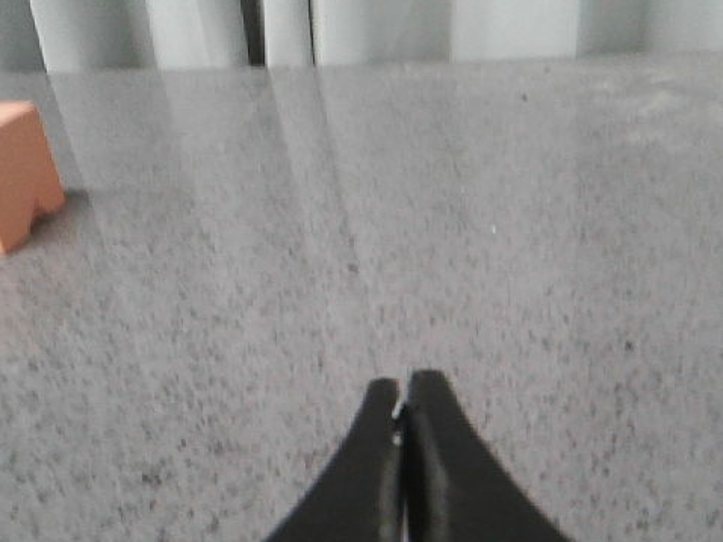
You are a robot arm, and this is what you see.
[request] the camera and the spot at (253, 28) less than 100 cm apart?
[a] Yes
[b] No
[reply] [a] Yes
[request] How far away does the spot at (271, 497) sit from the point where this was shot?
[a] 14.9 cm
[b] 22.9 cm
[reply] [b] 22.9 cm
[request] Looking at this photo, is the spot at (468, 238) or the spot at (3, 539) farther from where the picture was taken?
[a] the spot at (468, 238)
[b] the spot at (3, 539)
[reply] [a] the spot at (468, 238)
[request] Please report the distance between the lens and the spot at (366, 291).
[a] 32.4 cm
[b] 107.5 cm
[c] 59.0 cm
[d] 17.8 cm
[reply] [a] 32.4 cm
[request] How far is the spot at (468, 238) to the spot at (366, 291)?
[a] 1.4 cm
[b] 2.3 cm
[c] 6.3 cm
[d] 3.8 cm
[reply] [c] 6.3 cm
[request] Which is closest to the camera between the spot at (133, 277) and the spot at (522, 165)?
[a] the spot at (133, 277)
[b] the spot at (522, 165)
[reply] [a] the spot at (133, 277)
